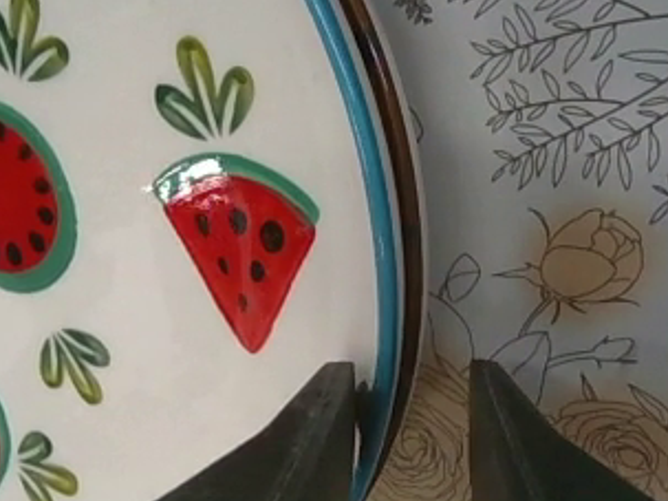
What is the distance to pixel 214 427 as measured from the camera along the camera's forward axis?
0.18m

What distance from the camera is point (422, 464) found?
0.18 metres

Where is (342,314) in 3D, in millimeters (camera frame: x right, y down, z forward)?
(2, 12, 156)

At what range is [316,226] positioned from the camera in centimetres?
15.3

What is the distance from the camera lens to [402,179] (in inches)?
5.45

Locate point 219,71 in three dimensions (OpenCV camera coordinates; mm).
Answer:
(-19, -31, 152)

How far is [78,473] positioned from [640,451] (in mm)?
127

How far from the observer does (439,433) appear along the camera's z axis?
174 millimetres

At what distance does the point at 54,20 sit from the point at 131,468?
9.6 centimetres

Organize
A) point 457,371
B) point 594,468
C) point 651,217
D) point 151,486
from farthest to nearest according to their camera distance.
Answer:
point 151,486
point 457,371
point 651,217
point 594,468

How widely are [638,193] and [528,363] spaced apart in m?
0.04

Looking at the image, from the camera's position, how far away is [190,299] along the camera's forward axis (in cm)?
17.2

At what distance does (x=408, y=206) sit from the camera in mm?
140

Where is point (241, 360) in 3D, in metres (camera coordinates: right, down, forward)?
(-0.018, 0.022, 0.171)

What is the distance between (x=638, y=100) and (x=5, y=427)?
0.16 m

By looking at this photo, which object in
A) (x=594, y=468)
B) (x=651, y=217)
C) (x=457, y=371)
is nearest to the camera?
(x=594, y=468)

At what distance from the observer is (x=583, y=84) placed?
0.14m

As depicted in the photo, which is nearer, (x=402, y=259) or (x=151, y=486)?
(x=402, y=259)

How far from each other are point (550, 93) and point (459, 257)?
1.37 inches

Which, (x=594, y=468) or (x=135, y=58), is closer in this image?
(x=594, y=468)

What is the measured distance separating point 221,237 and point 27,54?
0.169 ft

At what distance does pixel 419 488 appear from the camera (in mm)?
181

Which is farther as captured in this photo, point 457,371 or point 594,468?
point 457,371
